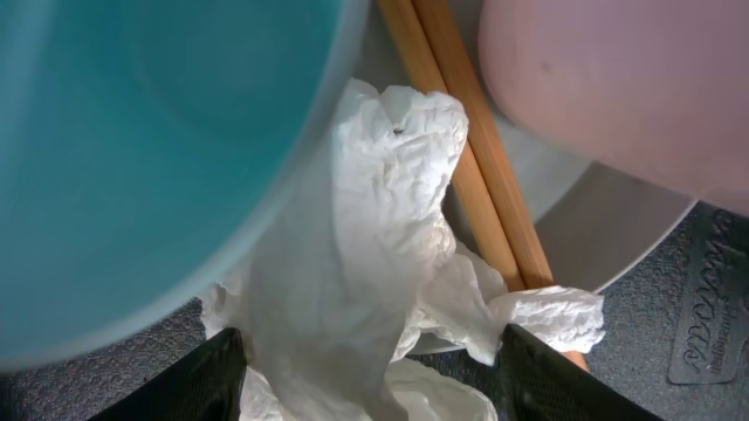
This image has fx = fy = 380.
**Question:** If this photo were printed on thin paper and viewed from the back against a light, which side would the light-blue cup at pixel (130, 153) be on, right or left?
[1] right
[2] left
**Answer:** [1] right

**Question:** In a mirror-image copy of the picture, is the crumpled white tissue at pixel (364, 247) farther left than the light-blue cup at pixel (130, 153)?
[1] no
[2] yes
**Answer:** [2] yes

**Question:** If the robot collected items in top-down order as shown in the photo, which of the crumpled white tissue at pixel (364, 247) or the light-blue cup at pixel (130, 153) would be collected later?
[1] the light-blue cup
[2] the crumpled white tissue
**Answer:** [2] the crumpled white tissue

